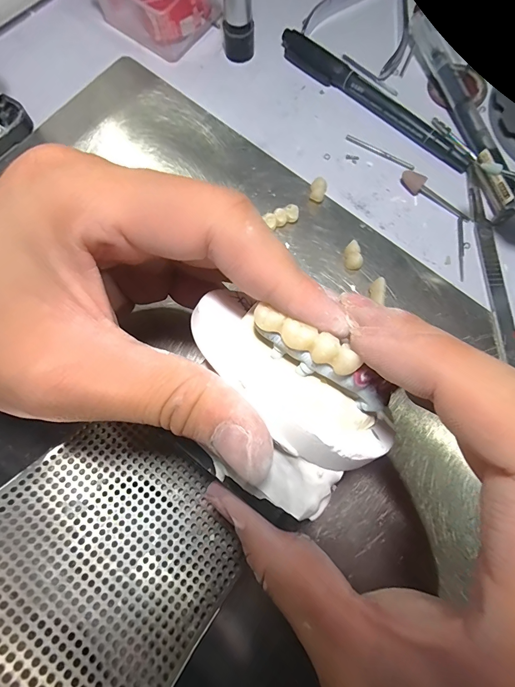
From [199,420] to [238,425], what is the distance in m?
0.011

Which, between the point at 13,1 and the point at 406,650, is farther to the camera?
the point at 13,1

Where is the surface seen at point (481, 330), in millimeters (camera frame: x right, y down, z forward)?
(118, -7, 185)

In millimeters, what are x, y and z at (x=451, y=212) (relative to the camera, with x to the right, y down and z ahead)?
(111, -75, 201)

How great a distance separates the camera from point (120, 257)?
0.325 feet

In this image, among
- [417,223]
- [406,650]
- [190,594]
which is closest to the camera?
[406,650]

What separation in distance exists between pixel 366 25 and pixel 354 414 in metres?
0.279

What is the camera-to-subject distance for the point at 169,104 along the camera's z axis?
216 millimetres

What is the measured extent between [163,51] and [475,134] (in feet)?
0.652

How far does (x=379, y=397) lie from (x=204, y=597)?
0.113m

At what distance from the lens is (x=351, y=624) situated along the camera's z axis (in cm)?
9.5

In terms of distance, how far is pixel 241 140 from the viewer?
21.1 centimetres

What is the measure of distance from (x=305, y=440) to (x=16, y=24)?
0.323 m

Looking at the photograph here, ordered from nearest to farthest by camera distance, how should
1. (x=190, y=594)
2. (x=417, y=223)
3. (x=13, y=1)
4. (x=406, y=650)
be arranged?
1. (x=406, y=650)
2. (x=190, y=594)
3. (x=417, y=223)
4. (x=13, y=1)

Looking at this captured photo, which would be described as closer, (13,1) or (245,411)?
(245,411)

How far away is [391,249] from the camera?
7.70 inches

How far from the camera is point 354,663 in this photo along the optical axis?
0.092 meters

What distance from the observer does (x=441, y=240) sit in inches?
7.79

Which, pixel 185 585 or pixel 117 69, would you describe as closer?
pixel 185 585

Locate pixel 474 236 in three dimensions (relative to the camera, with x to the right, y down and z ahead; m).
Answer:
(0.122, -0.060, 0.197)

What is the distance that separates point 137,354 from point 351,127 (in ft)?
0.657

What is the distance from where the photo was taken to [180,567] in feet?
0.479

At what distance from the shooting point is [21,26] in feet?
0.766
